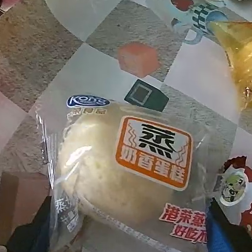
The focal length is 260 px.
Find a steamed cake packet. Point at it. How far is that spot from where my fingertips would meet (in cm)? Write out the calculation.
Where the fingertips would meet: at (127, 202), depth ≈ 13.1 cm
Steamed cake packet: at (126, 166), depth ≈ 9.3 cm
Ahead = object depth - fingertip depth = 9.3 - 13.1 = -3.8 cm
Right of the fingertips ≈ -0.1 cm
Down from the fingertips ≈ -2.4 cm
Total distance = √(ahead² + right² + down²) = √((-3.8)² + (-0.1)² + (-2.4)²) = 4.5 cm
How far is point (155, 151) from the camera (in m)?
0.098
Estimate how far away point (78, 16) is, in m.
0.171
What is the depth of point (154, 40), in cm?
18.4
